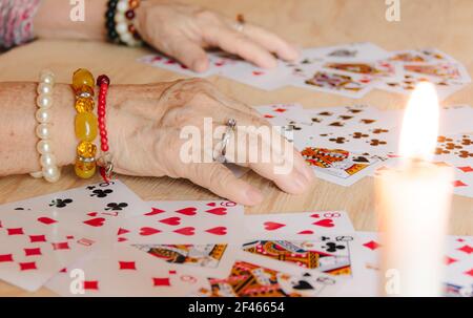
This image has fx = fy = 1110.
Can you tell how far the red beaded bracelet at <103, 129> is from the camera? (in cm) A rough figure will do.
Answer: 64 cm
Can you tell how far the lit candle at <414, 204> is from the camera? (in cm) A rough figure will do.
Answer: 60 cm
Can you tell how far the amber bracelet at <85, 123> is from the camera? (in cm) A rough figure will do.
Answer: 63 cm
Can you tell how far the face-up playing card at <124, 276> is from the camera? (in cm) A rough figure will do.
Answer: 54 cm
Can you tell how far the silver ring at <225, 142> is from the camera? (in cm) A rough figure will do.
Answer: 62 cm
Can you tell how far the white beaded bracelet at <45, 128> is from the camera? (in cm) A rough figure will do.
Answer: 63 cm
